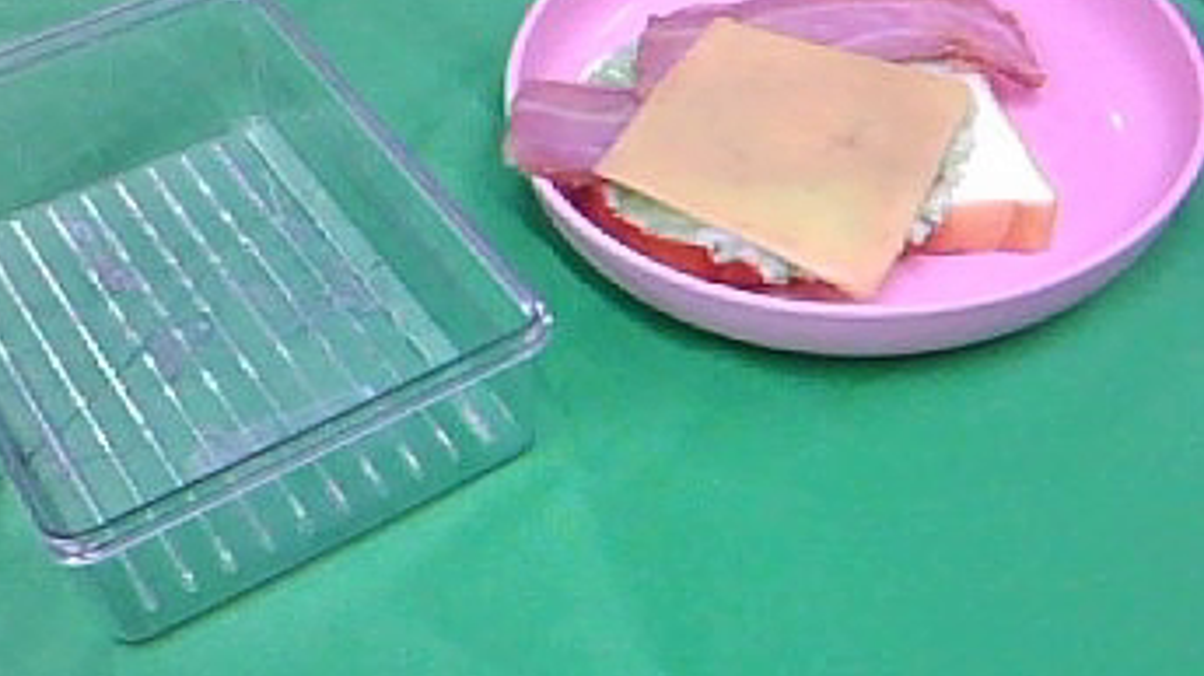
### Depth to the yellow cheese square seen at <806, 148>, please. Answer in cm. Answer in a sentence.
The camera is 49.7 cm from the yellow cheese square seen at <806, 148>.

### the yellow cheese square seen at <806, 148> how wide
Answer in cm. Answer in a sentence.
It's about 8.4 cm across.

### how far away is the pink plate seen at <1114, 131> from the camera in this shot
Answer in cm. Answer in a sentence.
The depth is 53.7 cm.

